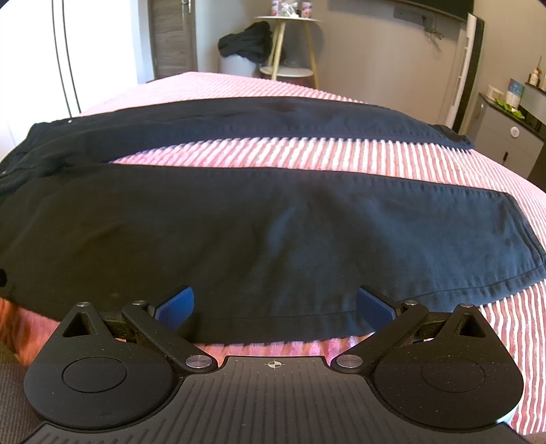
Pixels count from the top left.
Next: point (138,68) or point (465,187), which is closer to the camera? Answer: point (465,187)
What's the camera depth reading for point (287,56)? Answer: approximately 1.74 m
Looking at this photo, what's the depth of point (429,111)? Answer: approximately 1.43 m
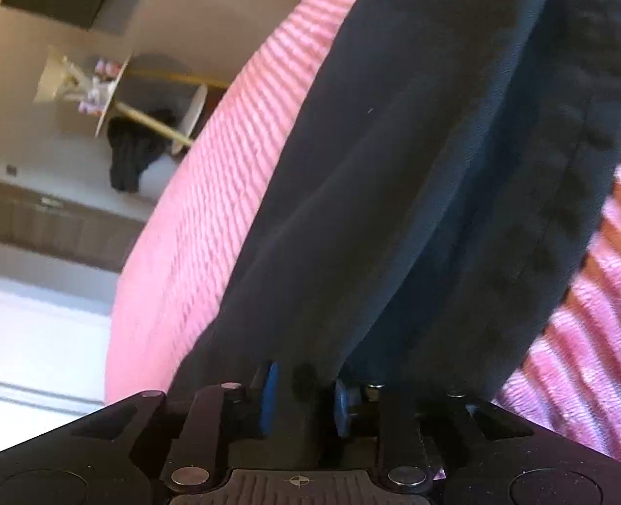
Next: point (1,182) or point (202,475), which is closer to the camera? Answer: point (202,475)
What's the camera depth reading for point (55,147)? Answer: approximately 2.06 m
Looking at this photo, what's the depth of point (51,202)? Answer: approximately 2.51 m
